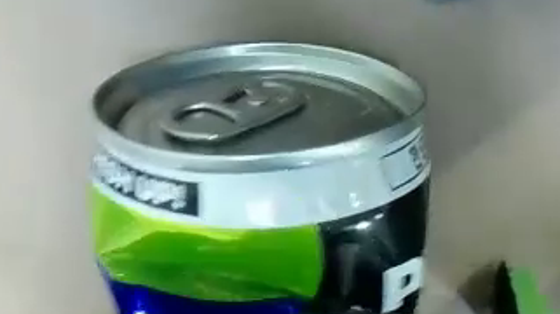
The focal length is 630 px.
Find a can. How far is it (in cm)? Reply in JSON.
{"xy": [260, 170], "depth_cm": 7.2}
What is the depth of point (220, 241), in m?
0.075
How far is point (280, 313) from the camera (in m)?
0.081
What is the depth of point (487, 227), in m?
0.134
